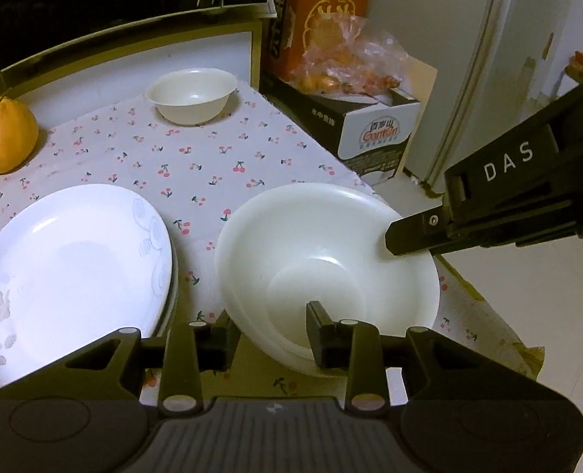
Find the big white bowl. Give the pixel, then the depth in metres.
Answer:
(327,270), 0.202 metres

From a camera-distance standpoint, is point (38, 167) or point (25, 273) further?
point (38, 167)

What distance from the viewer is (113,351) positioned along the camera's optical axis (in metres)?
0.080

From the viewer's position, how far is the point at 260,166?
1.034ft

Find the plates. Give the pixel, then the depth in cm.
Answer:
[65, 274], 19.3 cm

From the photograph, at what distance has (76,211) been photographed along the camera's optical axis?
0.692ft

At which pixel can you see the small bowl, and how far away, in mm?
(192, 95), 383 mm

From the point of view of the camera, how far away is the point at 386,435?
0.162 ft

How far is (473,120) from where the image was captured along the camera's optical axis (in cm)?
60.3

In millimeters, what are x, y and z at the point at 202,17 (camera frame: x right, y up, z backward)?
(-139, 355, -414)

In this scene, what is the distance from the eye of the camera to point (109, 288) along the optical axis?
0.191 m

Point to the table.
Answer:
[207,167]

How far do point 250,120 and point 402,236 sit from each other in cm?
27.5

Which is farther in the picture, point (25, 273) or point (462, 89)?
point (462, 89)

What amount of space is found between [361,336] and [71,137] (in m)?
0.416

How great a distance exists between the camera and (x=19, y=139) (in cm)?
26.1

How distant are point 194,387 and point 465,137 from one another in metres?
0.761

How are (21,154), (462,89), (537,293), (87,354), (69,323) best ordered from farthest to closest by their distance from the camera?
(537,293), (462,89), (21,154), (69,323), (87,354)

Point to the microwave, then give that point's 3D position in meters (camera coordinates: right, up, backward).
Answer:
(95,0), at (-0.226, 0.282, -0.246)

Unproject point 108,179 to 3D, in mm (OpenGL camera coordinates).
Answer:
(-185, 59, -283)

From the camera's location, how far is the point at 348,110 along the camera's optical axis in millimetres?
573

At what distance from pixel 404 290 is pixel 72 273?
0.226 m
